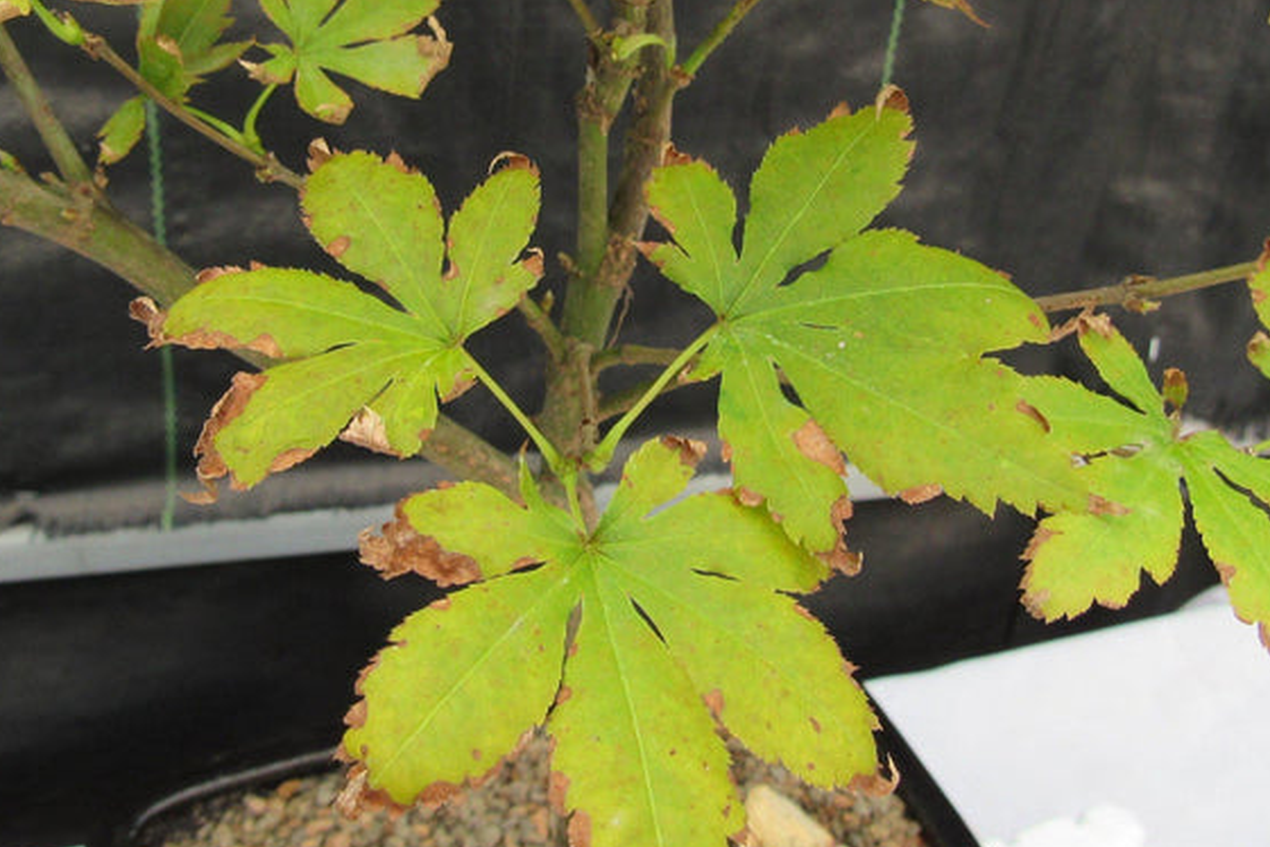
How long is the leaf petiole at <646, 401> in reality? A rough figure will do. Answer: 3 cm
